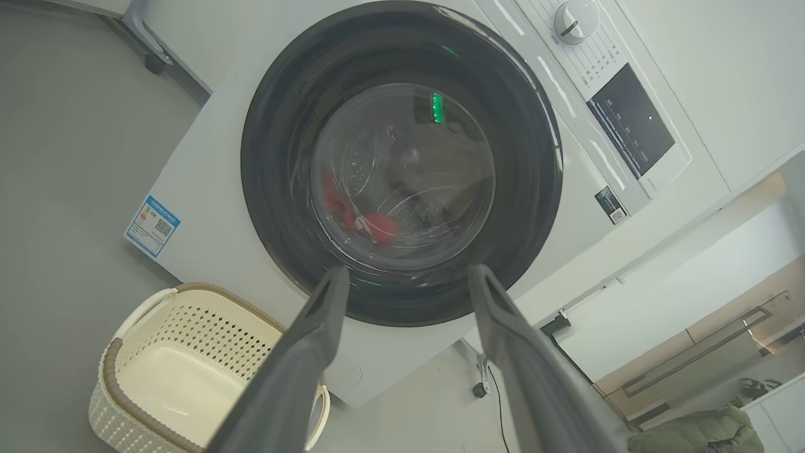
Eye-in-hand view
Which way should the camera pan to push the blue sticker seen at (x=155, y=224) out of the frame as quickly as possible: right or left? -> right
Between the blue sticker seen at (x=155, y=224) and the image centre, which has the larger pixel x-coordinate, the centre or the object? -> the centre
